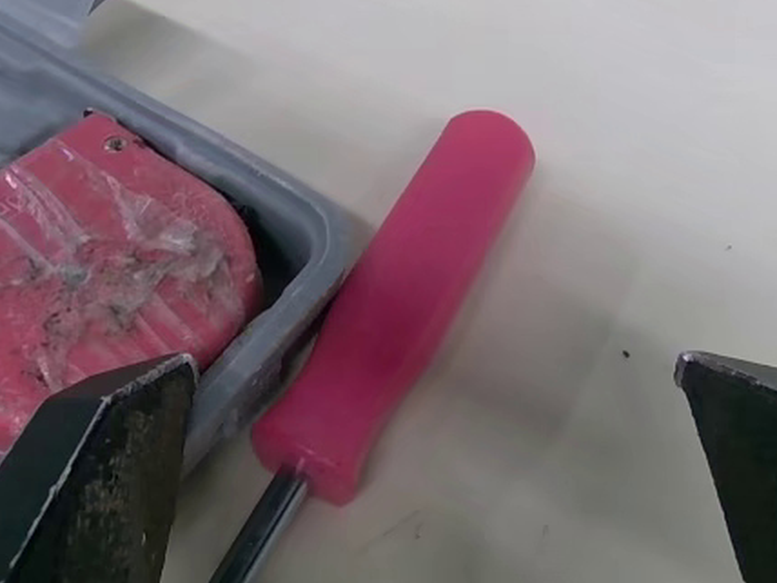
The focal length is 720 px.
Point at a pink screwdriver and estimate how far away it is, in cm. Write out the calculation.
Location: (398, 327)
Edges: (262, 419), (358, 474)
Size in the image = sqrt((358 - 262)^2 + (474 - 419)^2) = 111 px
True size: about 1.8 cm
Distance from the camera = focal length * true size / size in the image = 720 * 1.8 / 111 = 11.7 cm
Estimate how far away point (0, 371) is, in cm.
10.8
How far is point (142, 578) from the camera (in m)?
0.079
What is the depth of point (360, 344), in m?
0.127
